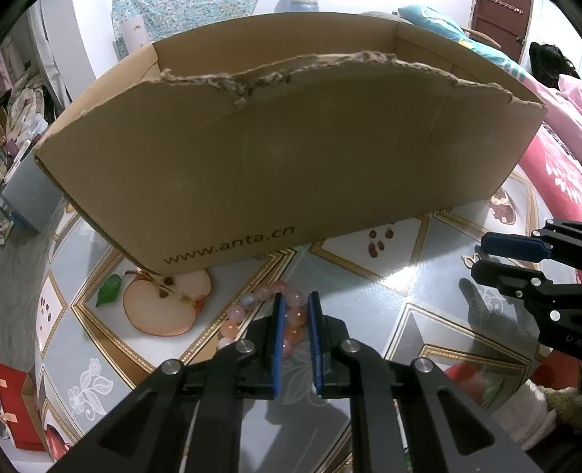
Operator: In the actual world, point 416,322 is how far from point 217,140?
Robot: 133 millimetres.
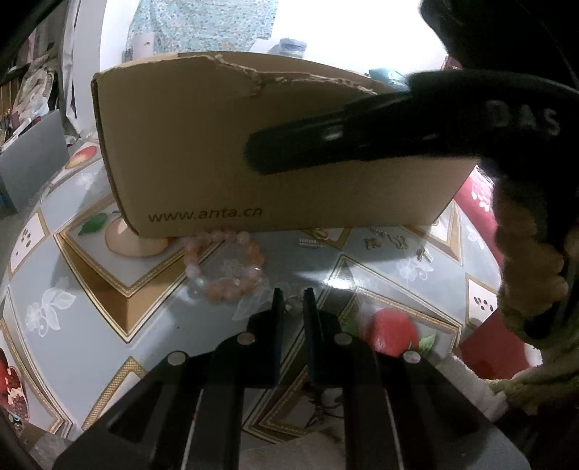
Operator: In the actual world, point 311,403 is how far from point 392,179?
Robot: 152 millimetres.
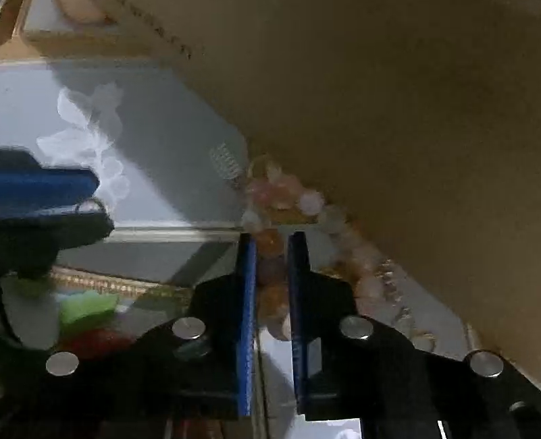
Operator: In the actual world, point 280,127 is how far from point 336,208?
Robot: 35 millimetres.
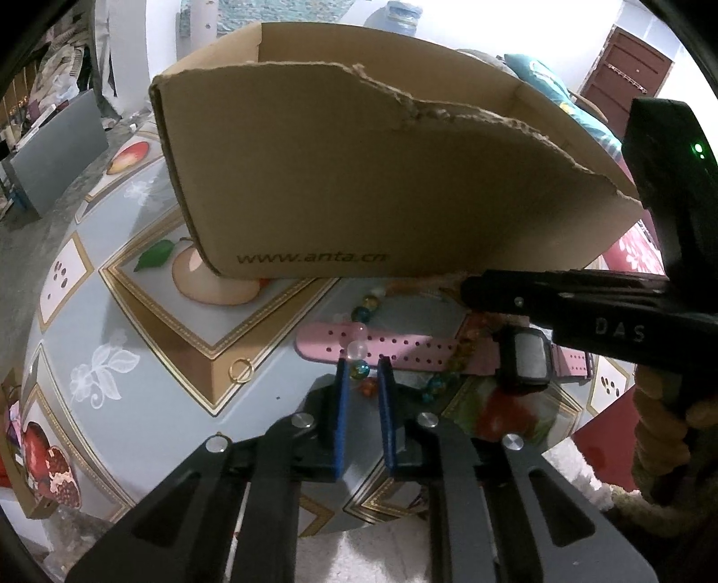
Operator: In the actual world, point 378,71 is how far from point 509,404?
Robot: 304 millimetres.
